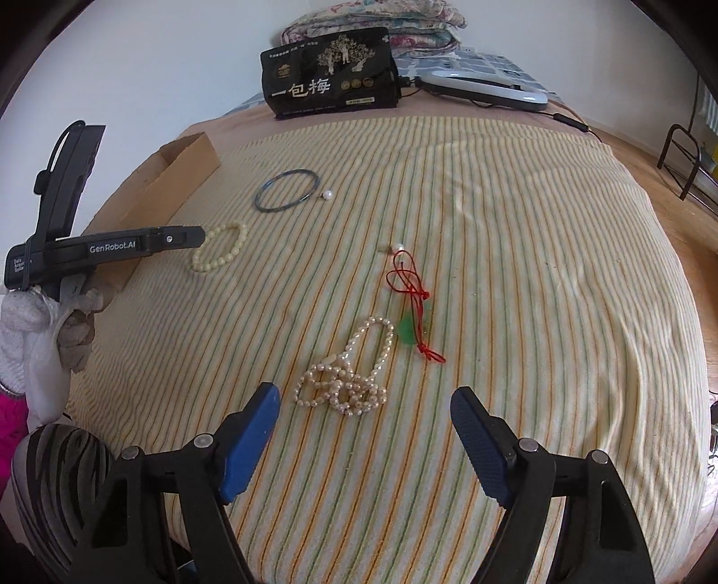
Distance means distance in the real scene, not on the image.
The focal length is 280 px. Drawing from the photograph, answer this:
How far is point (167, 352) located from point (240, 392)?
0.297 ft

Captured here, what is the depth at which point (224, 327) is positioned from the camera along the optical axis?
18.7 centimetres

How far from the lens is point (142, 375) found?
18.0cm

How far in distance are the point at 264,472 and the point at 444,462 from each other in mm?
99

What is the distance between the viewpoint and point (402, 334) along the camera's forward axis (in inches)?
6.32

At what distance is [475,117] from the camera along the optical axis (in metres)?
0.30

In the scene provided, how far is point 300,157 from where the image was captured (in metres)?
0.30

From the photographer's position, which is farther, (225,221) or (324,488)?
(225,221)

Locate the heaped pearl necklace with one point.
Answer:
(348, 380)

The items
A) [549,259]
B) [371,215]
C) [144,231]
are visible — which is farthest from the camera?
[371,215]

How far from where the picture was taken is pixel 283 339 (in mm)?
172

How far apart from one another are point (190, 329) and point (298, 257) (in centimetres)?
10.7

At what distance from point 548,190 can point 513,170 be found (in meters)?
0.04

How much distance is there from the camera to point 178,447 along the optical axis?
144 mm

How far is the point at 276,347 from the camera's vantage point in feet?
0.56

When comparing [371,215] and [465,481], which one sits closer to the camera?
[465,481]

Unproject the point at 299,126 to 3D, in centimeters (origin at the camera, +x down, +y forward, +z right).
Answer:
(-30.2, 36.8, -10.0)

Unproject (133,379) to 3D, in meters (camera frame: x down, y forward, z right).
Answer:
(0.060, 0.179, -0.203)
